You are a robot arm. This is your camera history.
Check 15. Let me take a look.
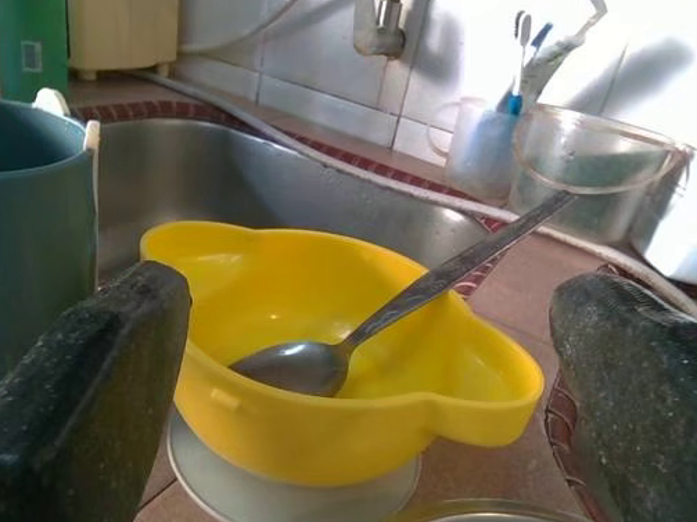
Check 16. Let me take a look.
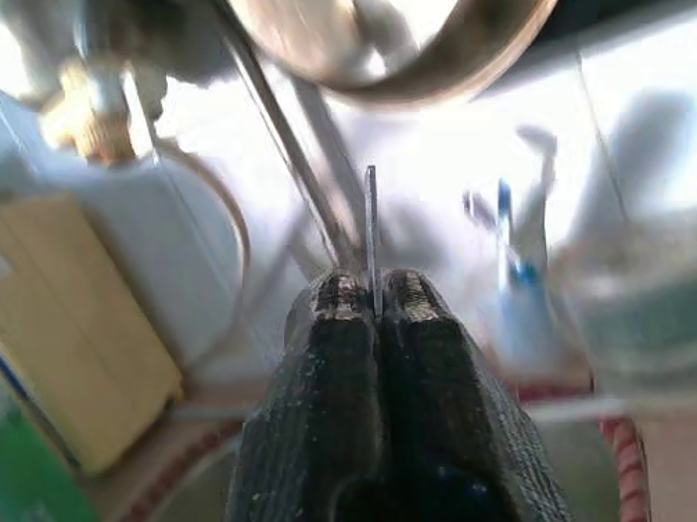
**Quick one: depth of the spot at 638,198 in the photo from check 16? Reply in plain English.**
Roughly 39.6 cm from the viewpoint.

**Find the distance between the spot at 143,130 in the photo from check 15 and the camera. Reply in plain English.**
About 58.5 cm.

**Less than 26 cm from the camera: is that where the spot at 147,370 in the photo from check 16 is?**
No

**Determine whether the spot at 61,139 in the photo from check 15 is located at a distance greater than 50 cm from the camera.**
No

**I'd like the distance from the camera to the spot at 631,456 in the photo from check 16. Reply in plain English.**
Its depth is about 33.2 cm.

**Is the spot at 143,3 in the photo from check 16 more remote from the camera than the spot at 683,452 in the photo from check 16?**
Yes

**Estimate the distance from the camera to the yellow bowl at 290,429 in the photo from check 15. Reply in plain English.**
The camera is 15.2 cm from the yellow bowl at 290,429 in the photo from check 15.

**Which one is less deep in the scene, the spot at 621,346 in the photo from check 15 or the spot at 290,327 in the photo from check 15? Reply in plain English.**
the spot at 621,346 in the photo from check 15

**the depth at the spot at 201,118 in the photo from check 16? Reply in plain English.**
Depth: 51.9 cm.

